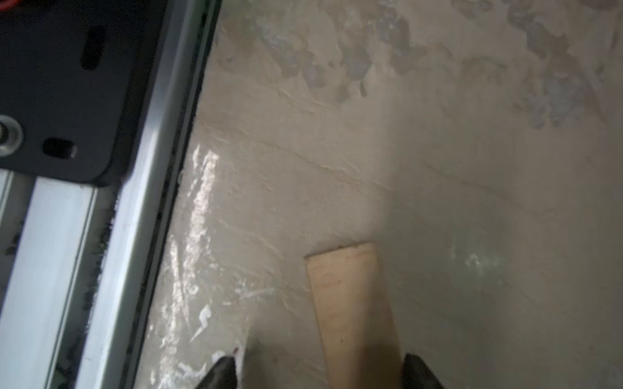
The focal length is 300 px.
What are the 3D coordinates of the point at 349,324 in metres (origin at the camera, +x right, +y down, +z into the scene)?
(0.012, 0.040, 0.096)

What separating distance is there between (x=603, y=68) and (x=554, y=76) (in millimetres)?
23

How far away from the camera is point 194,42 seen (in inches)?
4.82

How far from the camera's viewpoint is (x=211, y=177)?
0.377 feet

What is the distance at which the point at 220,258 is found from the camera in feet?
0.365

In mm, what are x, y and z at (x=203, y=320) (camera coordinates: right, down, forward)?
(-38, 43, 108)

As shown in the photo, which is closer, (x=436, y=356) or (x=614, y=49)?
(x=436, y=356)

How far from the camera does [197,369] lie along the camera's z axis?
0.347ft

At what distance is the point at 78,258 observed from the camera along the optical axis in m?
0.110

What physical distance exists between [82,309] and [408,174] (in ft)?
0.421

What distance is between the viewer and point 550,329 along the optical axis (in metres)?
0.114

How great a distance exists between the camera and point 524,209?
12.0 centimetres

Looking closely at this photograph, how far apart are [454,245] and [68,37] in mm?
158

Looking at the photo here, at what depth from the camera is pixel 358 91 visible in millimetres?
122

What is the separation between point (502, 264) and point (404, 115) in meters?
0.067

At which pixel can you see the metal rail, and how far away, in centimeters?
(55, 268), 10.9 centimeters
